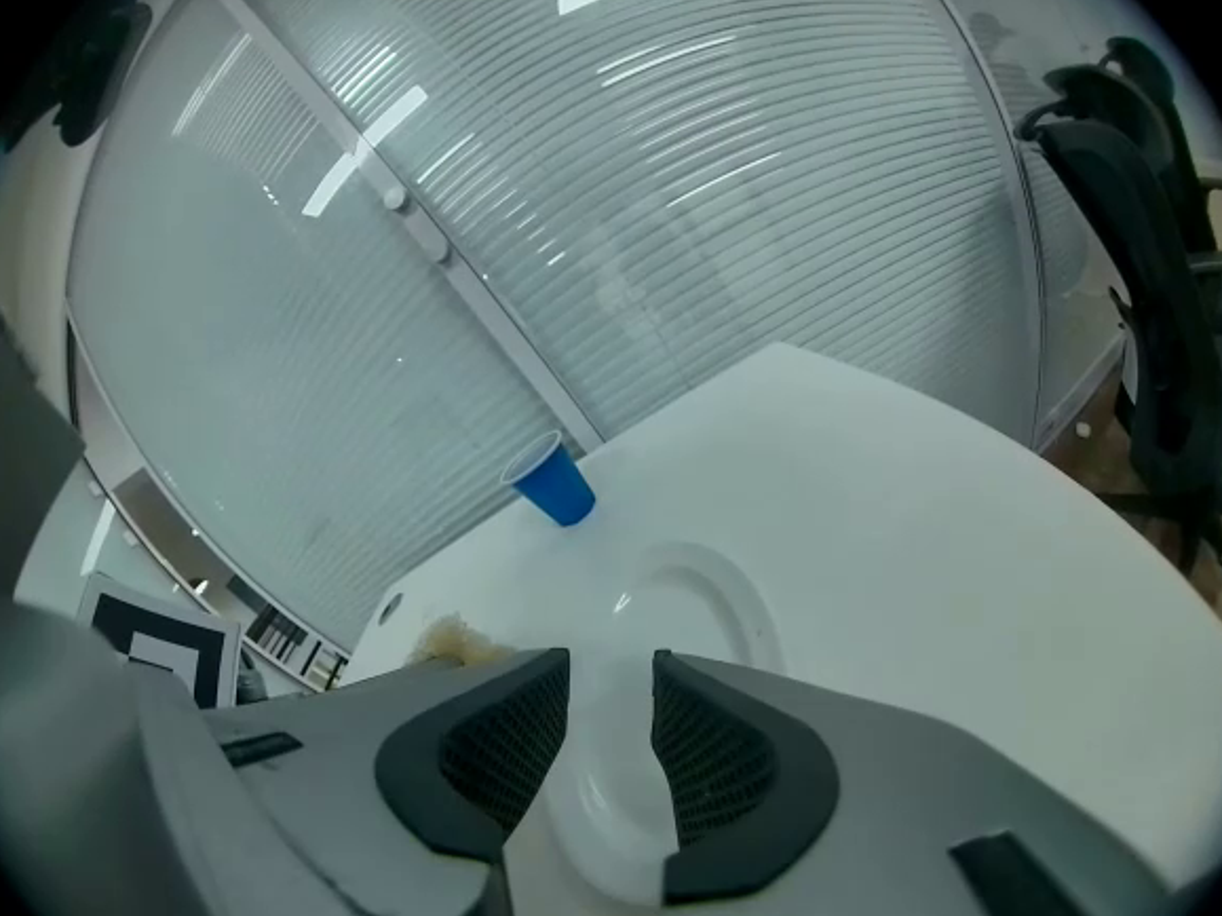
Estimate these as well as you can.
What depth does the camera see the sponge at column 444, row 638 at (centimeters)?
~17.6 centimeters

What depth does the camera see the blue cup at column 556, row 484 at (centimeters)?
~28.1 centimeters

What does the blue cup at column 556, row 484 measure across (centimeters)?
~5.4 centimeters

